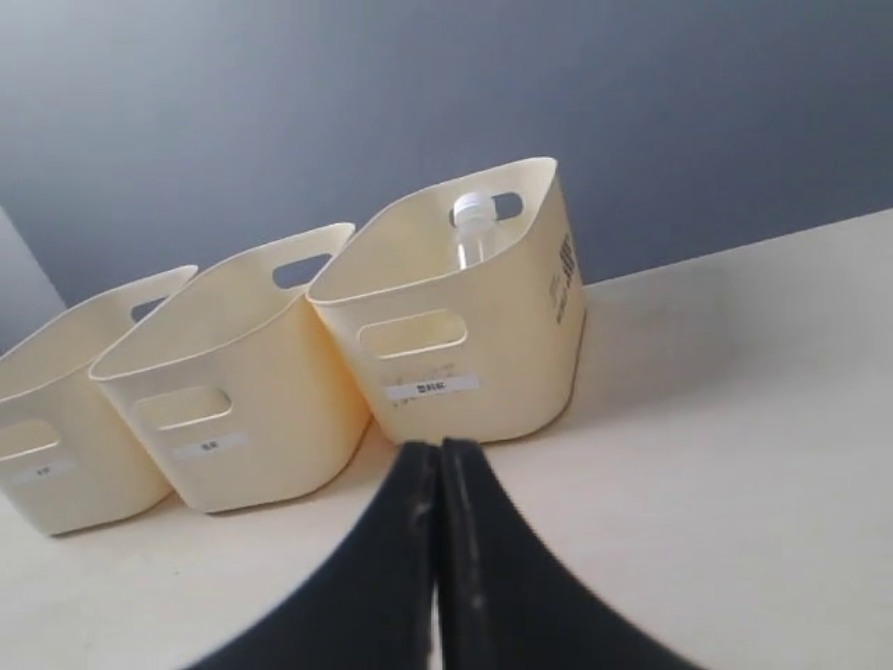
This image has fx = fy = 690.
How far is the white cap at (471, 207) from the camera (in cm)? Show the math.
Physical size ≈ 3.9 cm
Opposite edges: (454, 209), (494, 205)
Apparent size = sqrt((494 - 454)^2 + (209 - 205)^2) = 40 px
Depth = focal length * physical size / apparent size = 690 * 3.9 / 40 = 67.3 cm
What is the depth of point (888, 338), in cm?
45.8
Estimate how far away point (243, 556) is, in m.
0.501
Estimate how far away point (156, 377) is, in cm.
48.5
